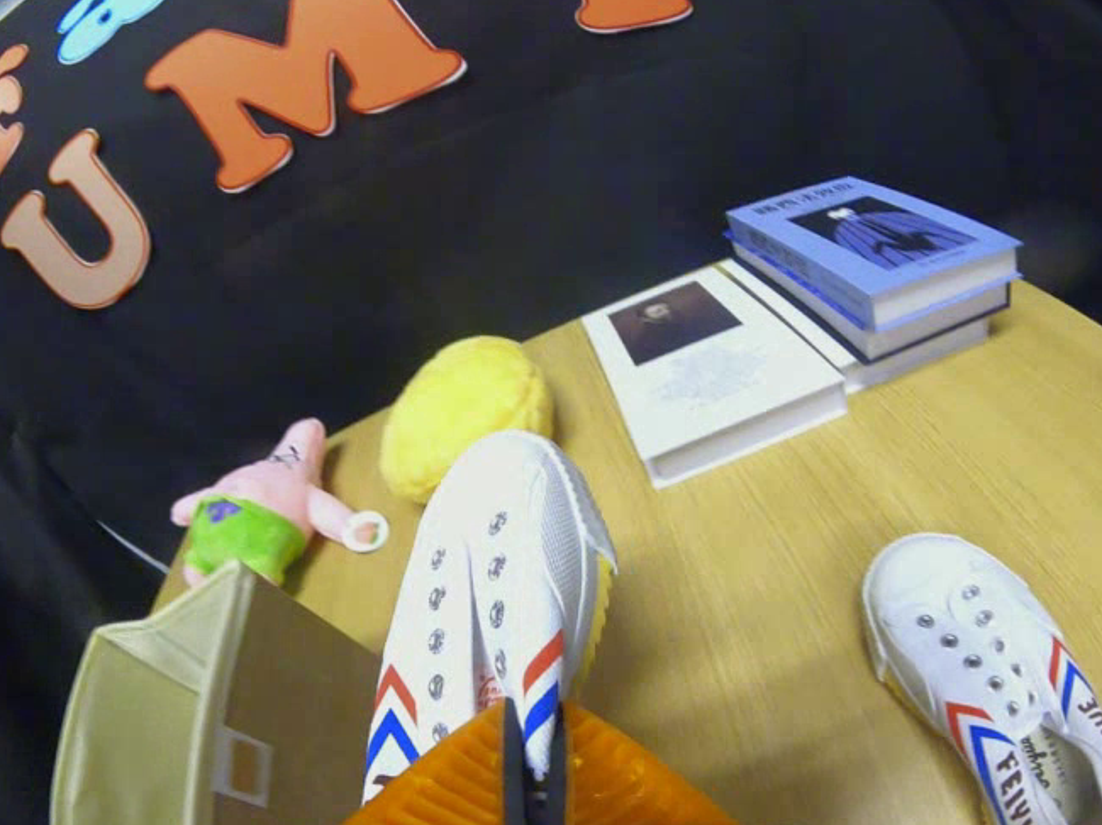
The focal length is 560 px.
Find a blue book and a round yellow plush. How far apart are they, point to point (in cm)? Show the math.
Blue book: at (872, 249), depth ~ 34.7 cm
Round yellow plush: at (463, 412), depth ~ 44.1 cm
Difference across the image ~ 35.3 cm
Depth difference = 44.1 - 34.7 = 9.4 cm
Total distance = sqrt(difference across the image**2 + depth difference**2) = sqrt(35.3**2 + 9.4**2) = 36.5 cm
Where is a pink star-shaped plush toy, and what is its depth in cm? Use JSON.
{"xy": [268, 510], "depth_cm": 51.3}
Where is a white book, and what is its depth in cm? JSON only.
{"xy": [719, 368], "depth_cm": 43.8}
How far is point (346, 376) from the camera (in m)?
0.831
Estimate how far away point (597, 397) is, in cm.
55.8
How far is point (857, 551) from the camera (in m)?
0.297
